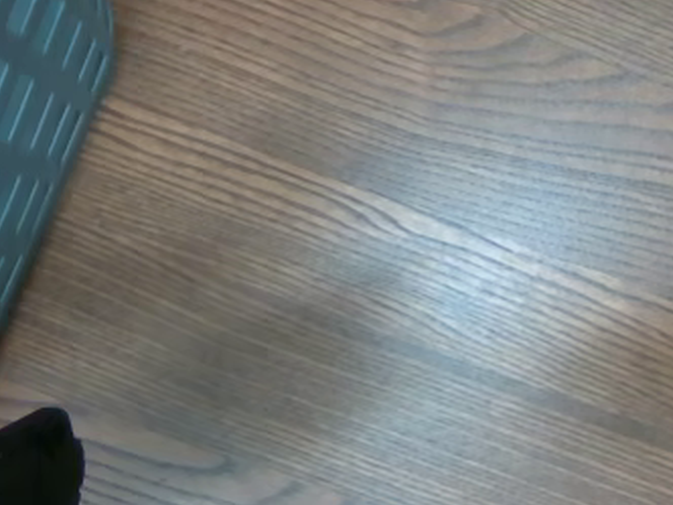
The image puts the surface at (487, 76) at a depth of 0.37 m.
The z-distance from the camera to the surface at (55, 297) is 0.37 m.
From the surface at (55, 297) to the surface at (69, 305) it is 0.01 m.
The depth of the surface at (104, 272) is 0.37 m.
